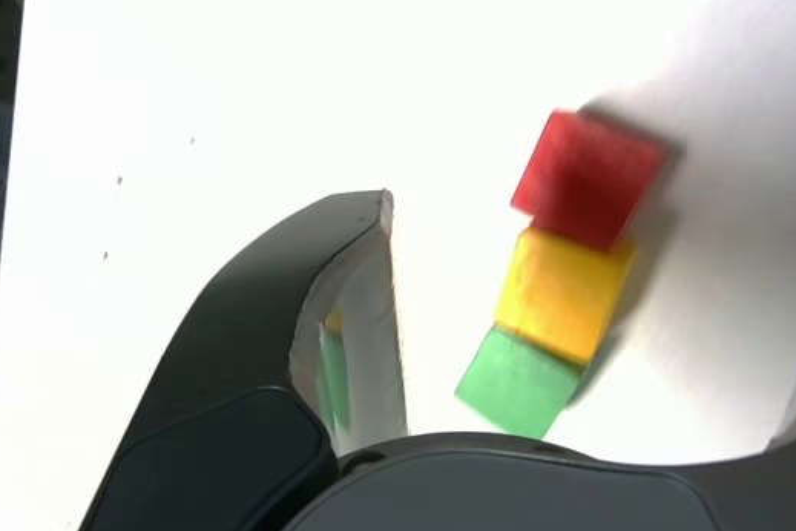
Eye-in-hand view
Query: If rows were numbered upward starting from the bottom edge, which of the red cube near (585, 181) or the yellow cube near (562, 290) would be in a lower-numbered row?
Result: the yellow cube
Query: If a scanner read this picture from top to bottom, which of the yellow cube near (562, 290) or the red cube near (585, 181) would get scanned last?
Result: the yellow cube
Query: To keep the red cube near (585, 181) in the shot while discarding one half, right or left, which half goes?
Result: left
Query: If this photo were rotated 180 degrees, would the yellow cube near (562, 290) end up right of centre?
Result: no
